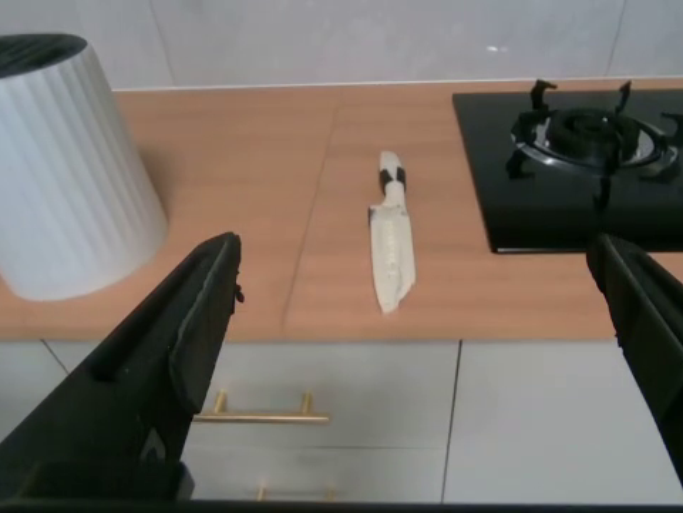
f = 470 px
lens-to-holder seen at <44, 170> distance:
38.4 centimetres
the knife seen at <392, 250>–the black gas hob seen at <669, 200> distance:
34.5 centimetres
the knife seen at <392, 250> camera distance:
46.9 centimetres
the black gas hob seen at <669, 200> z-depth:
52.0 centimetres
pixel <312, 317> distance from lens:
42.5 centimetres
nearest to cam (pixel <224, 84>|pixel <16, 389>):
pixel <16, 389>
